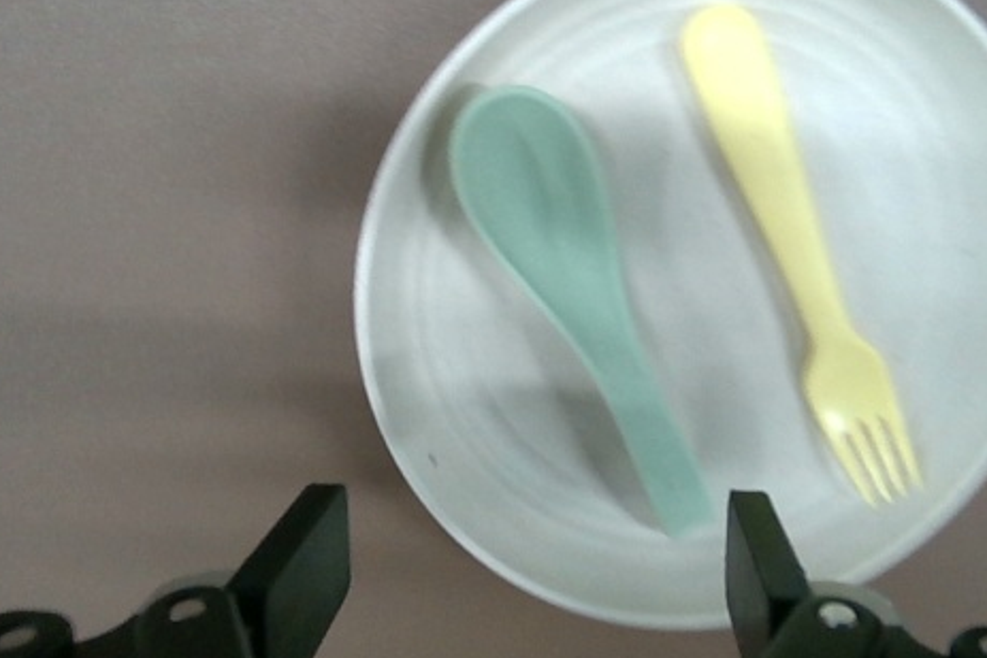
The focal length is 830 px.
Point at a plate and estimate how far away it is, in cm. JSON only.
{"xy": [966, 126], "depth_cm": 24.7}
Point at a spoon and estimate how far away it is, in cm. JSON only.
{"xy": [580, 292], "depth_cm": 23.6}
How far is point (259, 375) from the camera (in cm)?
23.3
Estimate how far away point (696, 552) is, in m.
0.263
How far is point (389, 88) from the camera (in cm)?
22.4
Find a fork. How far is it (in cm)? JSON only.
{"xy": [798, 243], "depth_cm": 24.5}
